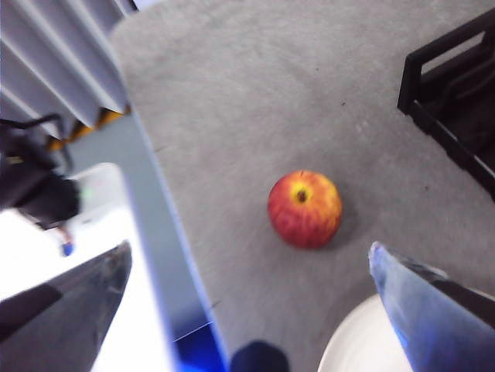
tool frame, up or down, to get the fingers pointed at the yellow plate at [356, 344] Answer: down
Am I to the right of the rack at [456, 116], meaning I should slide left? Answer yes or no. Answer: No
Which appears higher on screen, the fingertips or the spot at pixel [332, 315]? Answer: The fingertips
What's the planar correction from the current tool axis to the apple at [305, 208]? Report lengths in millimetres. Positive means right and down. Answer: [47, 60]
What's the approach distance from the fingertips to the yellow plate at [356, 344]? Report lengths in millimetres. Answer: 117
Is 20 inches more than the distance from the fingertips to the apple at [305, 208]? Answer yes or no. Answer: Yes
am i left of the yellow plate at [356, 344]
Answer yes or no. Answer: Yes
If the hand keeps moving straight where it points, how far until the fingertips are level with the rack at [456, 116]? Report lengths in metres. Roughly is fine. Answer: 0.26
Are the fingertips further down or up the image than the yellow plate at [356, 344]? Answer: Up
